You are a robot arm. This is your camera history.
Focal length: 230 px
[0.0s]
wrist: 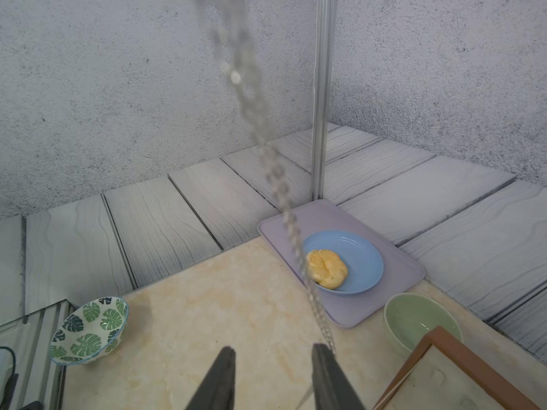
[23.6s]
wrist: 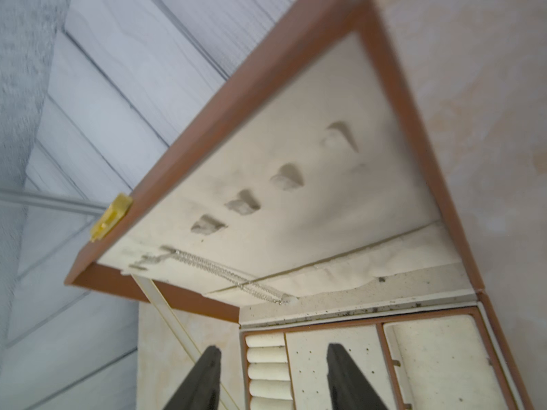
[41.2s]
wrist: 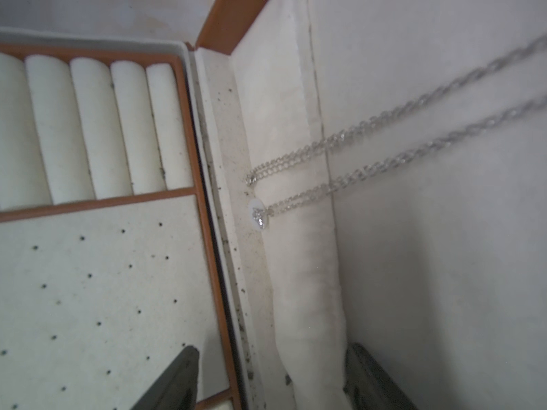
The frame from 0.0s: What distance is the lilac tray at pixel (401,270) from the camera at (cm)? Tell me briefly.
Its depth is about 51.3 cm.

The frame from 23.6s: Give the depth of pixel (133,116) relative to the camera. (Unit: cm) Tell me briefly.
44.6 cm, roughly.

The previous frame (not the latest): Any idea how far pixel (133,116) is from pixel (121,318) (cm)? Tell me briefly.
Roughly 46.2 cm in a straight line.

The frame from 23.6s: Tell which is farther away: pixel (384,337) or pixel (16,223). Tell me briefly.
That's pixel (16,223).

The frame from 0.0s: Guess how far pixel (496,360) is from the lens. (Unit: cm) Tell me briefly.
It's roughly 36.5 cm from the lens.

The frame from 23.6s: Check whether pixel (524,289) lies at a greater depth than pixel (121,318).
no

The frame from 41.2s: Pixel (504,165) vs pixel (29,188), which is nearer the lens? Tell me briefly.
Pixel (504,165) is closest.

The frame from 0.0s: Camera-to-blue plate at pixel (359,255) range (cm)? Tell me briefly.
I'd say 55.3 cm.

